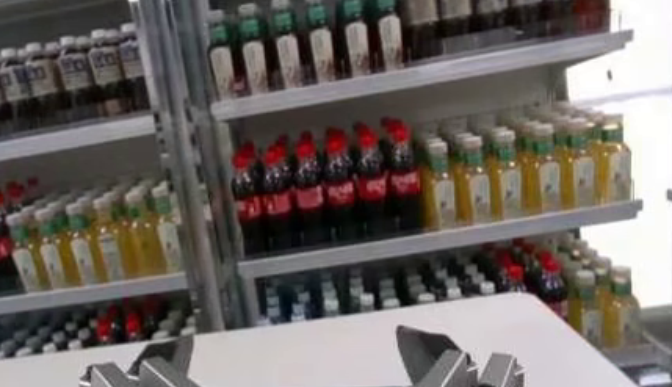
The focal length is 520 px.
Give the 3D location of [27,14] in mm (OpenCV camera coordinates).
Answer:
(-790, -458, 1285)

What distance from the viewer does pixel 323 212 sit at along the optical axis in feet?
3.87

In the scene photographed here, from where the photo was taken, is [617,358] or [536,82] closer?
[617,358]

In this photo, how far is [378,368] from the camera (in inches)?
20.16

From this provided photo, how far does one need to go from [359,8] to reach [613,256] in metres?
1.08

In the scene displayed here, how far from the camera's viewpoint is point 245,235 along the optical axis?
3.800 ft

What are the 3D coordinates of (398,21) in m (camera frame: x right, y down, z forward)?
(0.128, -0.361, 1.140)

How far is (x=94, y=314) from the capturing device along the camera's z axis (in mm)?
1375

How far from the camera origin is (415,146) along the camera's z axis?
1270mm

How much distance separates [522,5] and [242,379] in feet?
3.21

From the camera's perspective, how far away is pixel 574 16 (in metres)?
1.15

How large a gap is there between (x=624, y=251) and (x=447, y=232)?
754mm

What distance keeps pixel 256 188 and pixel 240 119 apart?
0.34 meters

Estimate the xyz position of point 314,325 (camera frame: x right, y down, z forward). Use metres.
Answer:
(-0.028, 0.161, 0.625)

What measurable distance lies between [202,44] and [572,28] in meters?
0.78

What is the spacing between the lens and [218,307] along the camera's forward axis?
3.476 feet

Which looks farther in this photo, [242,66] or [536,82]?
[536,82]

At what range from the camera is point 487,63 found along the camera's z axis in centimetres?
111.6

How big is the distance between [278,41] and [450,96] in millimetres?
541

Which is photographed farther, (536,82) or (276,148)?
(536,82)

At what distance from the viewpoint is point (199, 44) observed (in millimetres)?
1123
